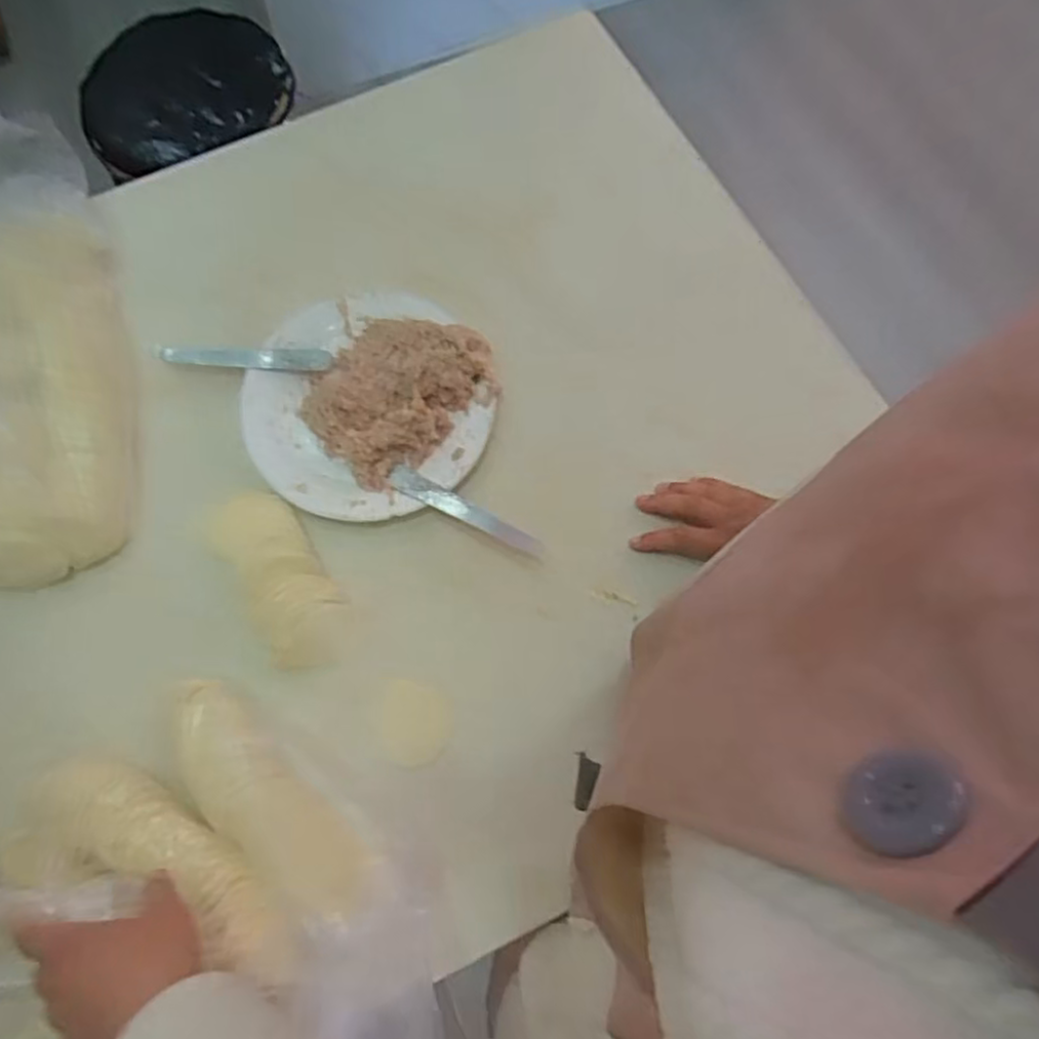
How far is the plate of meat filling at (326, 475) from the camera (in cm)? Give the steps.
Opposite edges: (238, 408), (497, 408)
True span ≈ 22.9 cm
Apparent span = 497 - 238 = 259 px
Focal length ≈ 710 px
Depth = focal length × true span / apparent span = 710 × 22.9 / 259 = 62.8 cm
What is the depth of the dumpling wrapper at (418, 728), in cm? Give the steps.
Opposite edges: (413, 679), (413, 767)
True span ≈ 7.0 cm
Apparent span = 767 - 679 = 88 px
Depth = focal length × true span / apparent span = 710 × 7.0 / 88 = 56.5 cm
